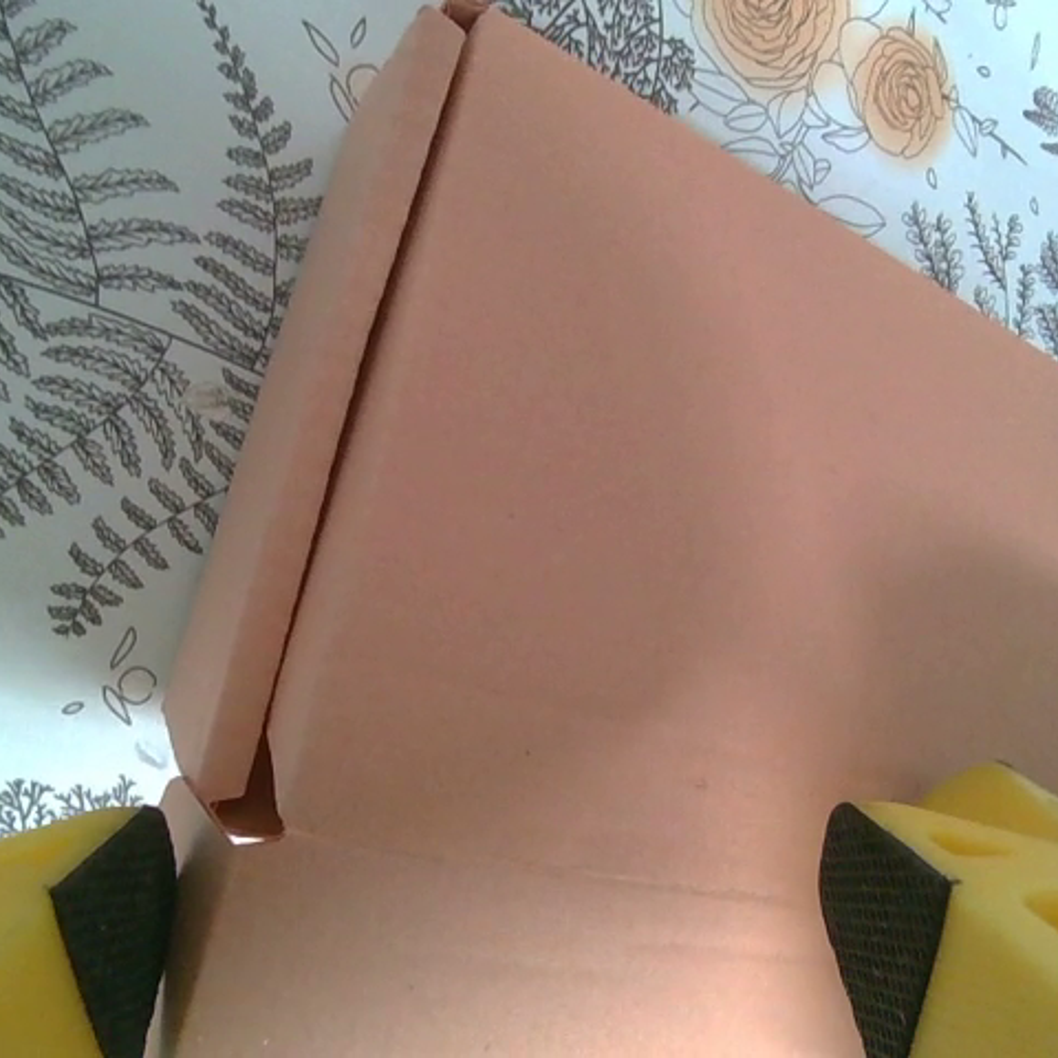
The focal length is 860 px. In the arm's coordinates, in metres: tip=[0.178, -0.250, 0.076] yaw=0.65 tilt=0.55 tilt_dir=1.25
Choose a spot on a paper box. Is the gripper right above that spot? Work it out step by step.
Paper box: pixel (653, 534)
Spot straight below the gripper: (487, 834)
Error right in the image ≈ 0.028 m
Error up in the image ≈ 0.030 m
Image right, in the arm's axes = (cos(yaw), sin(yaw)) = (cos(0.65), sin(0.65)) = (0.796, 0.605)
Image up, in the arm's axes = (-sin(yaw), cos(yaw)) = (-0.605, 0.796)
Move = error right × image right + error up × image up = 0.028 × (0.796, 0.605) + 0.030 × (-0.605, 0.796) = (0.004, 0.041) m
Goal = tip + move = (0.178, -0.250) + (0.004, 0.041) = (0.182, -0.209) m
Length of the move = √(0.004² + 0.041²) = 0.041 m
Lined up (within 0.02 m)? 0.041 ≥ 0.02, so no
